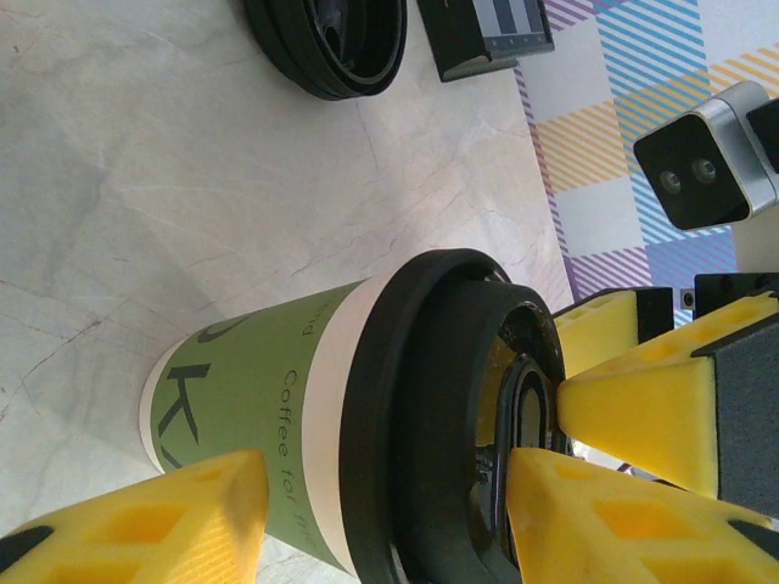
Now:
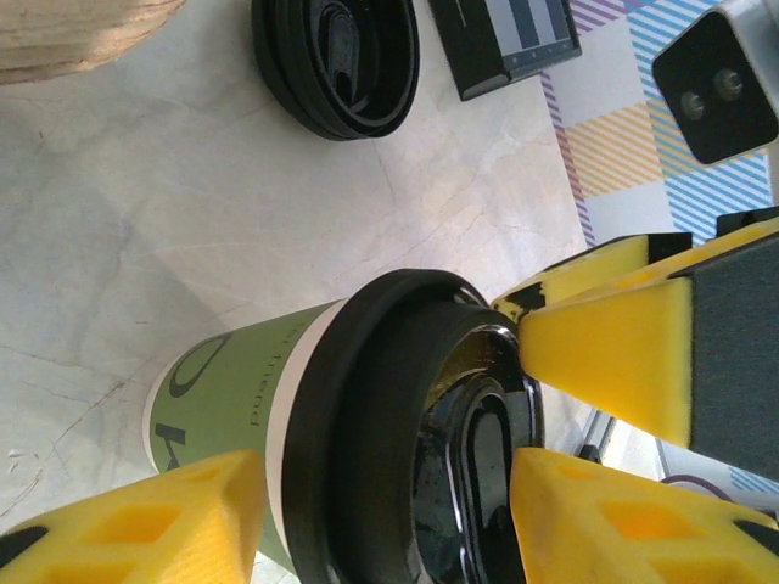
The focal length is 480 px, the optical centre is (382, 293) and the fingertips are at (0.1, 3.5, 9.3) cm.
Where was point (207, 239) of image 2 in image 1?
[191, 182]
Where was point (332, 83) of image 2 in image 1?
[324, 37]
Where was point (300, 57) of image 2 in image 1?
[294, 8]
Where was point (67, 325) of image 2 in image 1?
[40, 253]
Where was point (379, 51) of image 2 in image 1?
[367, 13]
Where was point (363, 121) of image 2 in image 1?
[354, 78]
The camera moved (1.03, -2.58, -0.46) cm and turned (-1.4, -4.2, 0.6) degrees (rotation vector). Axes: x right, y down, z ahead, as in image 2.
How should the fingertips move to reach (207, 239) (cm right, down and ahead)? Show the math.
Same point in image 1: (191, 182)
Lens distortion: small
Corrected for the turn = (191, 182) rotated by (1.4, 4.2, -0.6) degrees = (229, 174)
Shift in y = 174 − 239 = -65 px
Pixels from centre = 174 − 293 = -119 px
Depth = (focal length × move down − pixels from centre × move ahead) / shift = (480 × (-2.58) − (-119) × (-0.46)) / (-65) = (-1238.4 − 54.74) / (-65) = -1293.14 / (-65) = 19.9 cm
Right of the camera = (x − centre x) × depth / focal length = (207 − 382) × 19.9 / 480 = -7.3 cm
Down from the camera = (y − centre y) × depth / focal length = (239 − 293) × 19.9 / 480 = -2.2 cm
Offset = (right, down, depth) − fingertips = (-7.3, -2.2, 19.9) − (0.1, 3.5, 9.3) = (-7.4, -5.7, 10.6) cm
Would closing now pinch that exact spot? no
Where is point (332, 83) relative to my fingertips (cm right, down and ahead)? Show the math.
Same point in image 1: (324, 37)
Lens distortion: small
Corrected for the turn = (324, 37) rotated by (1.4, 4.2, -0.6) degrees = (356, 24)
Shift in y = 24 − 83 = -59 px
Pixels from centre = 24 − 293 = -269 px
Depth = (focal length × move down − pixels from centre × move ahead) / shift = (480 × (-2.58) − (-269) × (-0.46)) / (-59) = (-1238.4 − 123.74) / (-59) = -1362.14 / (-59) = 23.1 cm
Right of the camera = (x − centre x) × depth / focal length = (332 − 382) × 23.1 / 480 = -2.4 cm
Down from the camera = (y − centre y) × depth / focal length = (83 − 293) × 23.1 / 480 = -10.1 cm
Offset = (right, down, depth) − fingertips = (-2.4, -10.1, 23.1) − (0.1, 3.5, 9.3) = (-2.5, -13.6, 13.8) cm
Would closing now pinch that exact spot? no
